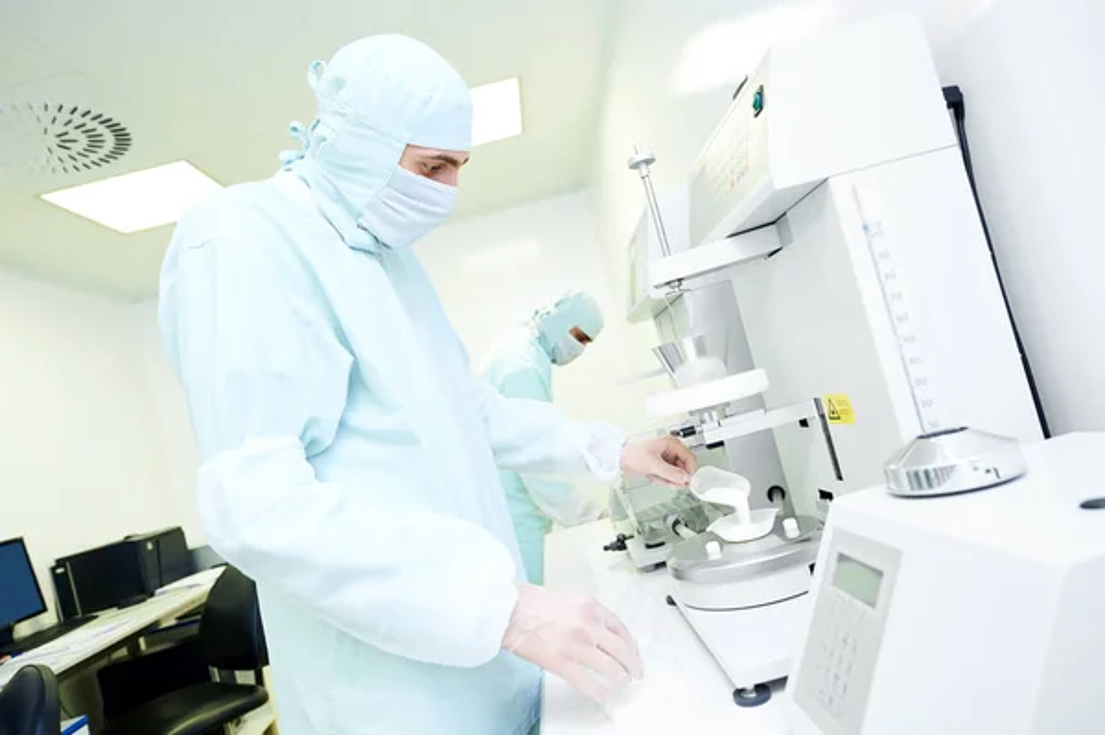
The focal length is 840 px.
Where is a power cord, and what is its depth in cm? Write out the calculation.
Location: (969, 166)
Edge pixels: (951, 89), (1046, 435)
Size in pixels = √((1046 − 951)² + (435 − 89)²) = 359 px
True size ≈ 36.6 cm
Distance from the camera = focal length × true size ÷ size in pixels = 840 × 36.6 ÷ 359 = 85.6 cm
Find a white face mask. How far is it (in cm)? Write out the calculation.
Location: (407, 209)
Edge pixels: (363, 229), (455, 186)
Size in pixels = √((455 − 363)² + (229 − 186)²) = 102 px
True size ≈ 11.6 cm
Distance from the camera = focal length × true size ÷ size in pixels = 840 × 11.6 ÷ 102 = 95.5 cm
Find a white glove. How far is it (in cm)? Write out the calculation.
Location: (573, 641)
Edge pixels: (514, 606), (638, 678)
Size in pixels = √((638 − 514)² + (678 − 606)²) = 143 px
True size ≈ 13.2 cm
Distance from the camera = focal length × true size ÷ size in pixels = 840 × 13.2 ÷ 143 = 77.5 cm
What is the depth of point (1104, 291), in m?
0.747
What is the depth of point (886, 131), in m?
0.819
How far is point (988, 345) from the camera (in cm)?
81.1
